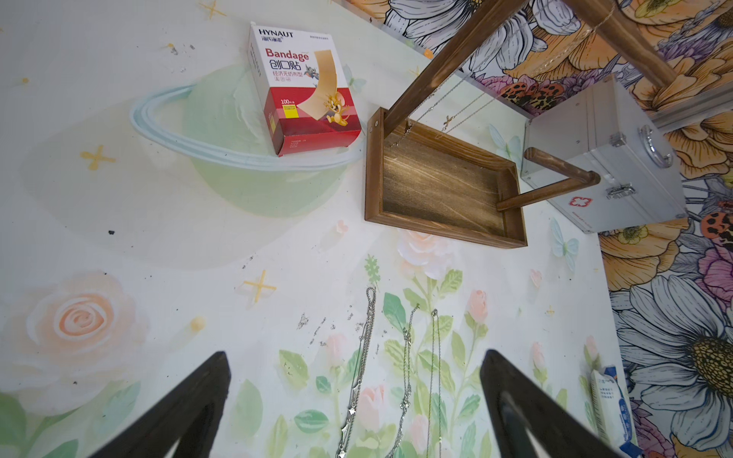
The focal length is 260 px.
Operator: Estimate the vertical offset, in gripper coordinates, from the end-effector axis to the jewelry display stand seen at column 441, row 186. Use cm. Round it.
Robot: Down: 6 cm.
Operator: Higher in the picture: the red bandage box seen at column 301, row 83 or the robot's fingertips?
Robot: The red bandage box seen at column 301, row 83.
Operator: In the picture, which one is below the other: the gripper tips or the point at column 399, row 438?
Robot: The point at column 399, row 438.
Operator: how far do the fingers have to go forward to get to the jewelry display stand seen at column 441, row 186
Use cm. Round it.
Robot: 35 cm.
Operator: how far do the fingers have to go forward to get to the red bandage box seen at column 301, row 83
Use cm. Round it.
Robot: 28 cm.
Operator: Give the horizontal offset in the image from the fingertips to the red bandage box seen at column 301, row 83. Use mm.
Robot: Left: 67 mm.
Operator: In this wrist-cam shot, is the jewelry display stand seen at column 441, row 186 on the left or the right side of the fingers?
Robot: Right.
